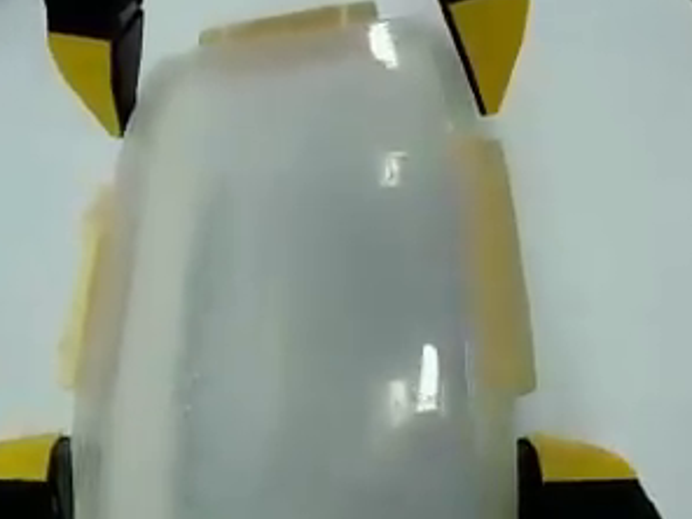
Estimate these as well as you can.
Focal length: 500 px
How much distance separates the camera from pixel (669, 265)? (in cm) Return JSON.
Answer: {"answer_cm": 17}
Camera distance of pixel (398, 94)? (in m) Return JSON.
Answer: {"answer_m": 0.16}
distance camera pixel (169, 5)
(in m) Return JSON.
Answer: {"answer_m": 0.29}
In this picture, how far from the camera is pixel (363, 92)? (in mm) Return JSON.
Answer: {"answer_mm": 161}
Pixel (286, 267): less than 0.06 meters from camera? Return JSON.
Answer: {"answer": false}
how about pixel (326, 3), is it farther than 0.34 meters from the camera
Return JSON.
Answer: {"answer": false}
